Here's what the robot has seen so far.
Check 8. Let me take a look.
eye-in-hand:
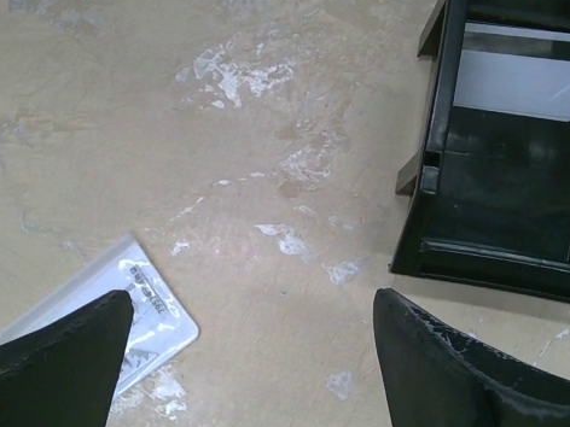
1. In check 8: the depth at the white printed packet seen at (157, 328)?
298 mm.
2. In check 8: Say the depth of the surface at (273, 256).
301 mm.
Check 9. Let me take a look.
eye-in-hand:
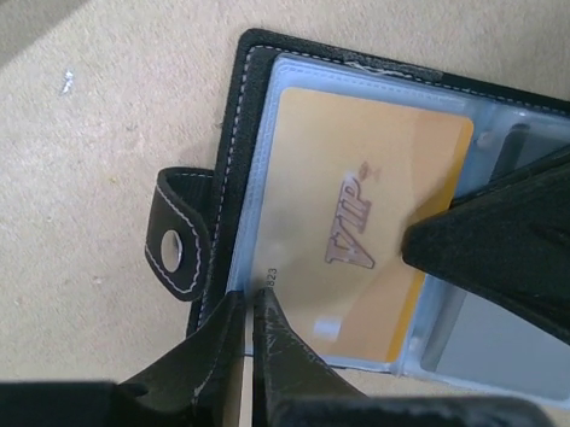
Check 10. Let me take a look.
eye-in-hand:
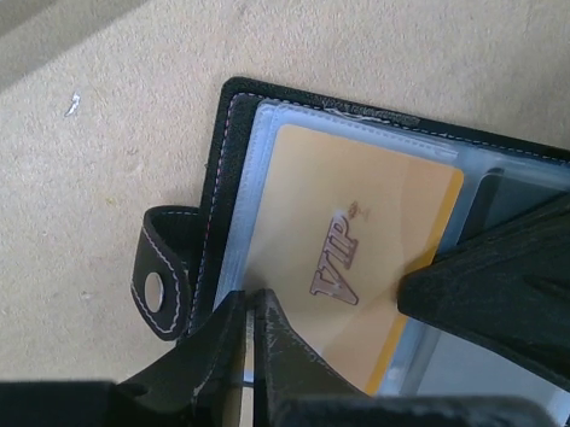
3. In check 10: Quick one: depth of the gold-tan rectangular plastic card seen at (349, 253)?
145 mm.
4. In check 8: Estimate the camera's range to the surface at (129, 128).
317 mm.
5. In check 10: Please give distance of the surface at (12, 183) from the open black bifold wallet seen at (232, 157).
66 mm.
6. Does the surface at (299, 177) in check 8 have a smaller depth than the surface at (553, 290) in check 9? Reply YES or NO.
NO.
